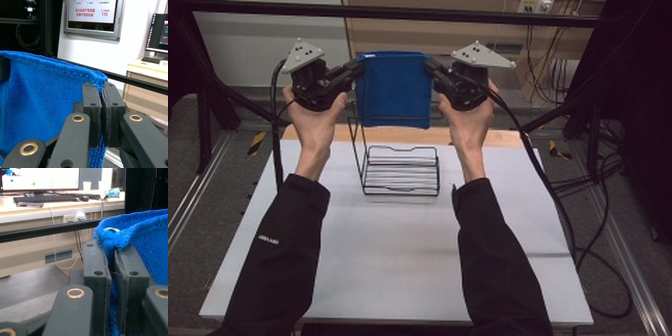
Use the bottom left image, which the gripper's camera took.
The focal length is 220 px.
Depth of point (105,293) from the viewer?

8.1 cm

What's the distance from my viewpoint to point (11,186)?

157.1 cm

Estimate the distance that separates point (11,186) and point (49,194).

28.7 cm

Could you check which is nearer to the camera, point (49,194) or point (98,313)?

point (98,313)

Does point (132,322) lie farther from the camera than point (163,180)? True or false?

false

